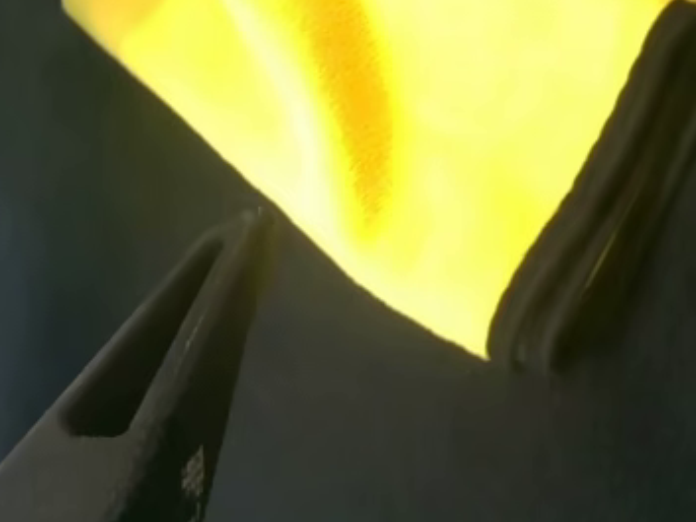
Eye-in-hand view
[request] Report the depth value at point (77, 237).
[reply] Looks like 38.6 centimetres.
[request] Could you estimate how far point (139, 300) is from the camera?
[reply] Somewhere near 34.9 centimetres.
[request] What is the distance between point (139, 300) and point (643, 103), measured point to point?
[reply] About 26.8 centimetres.
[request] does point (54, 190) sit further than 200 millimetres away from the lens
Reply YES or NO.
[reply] YES
